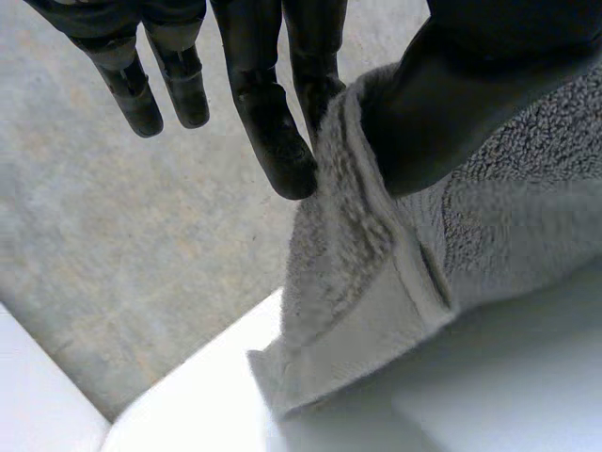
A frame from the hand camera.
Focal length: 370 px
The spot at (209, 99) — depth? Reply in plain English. The spot at (209, 99) is at a depth of 61.8 centimeters.
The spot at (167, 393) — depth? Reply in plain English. The spot at (167, 393) is at a depth of 54.0 centimeters.
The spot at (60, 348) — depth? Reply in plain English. The spot at (60, 348) is at a depth of 57.0 centimeters.
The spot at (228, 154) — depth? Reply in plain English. The spot at (228, 154) is at a depth of 63.1 centimeters.
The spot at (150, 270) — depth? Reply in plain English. The spot at (150, 270) is at a depth of 60.2 centimeters.
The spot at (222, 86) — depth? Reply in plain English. The spot at (222, 86) is at a depth of 62.4 centimeters.
